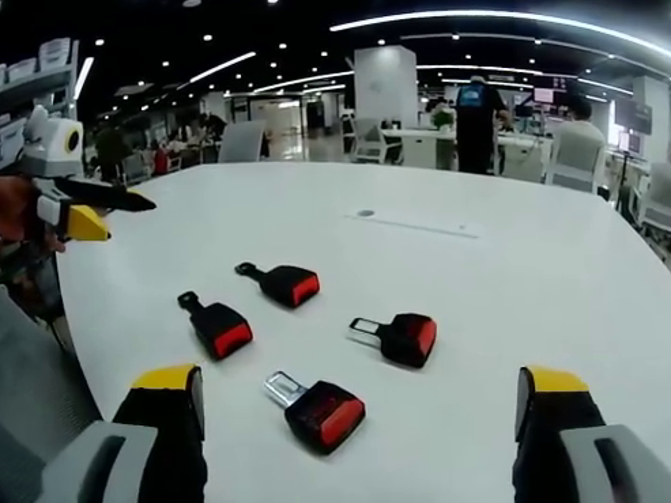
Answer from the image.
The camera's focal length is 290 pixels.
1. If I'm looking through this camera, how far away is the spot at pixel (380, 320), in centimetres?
It's roughly 32.4 centimetres from the lens.
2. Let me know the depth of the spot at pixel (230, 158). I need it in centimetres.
188.0 centimetres.
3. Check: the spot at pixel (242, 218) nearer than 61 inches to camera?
yep
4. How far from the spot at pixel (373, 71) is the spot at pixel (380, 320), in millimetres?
Somewhere around 5479 millimetres.
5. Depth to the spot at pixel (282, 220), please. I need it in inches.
It's roughly 26.1 inches from the lens.
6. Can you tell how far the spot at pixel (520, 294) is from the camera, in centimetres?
32.9 centimetres or so.
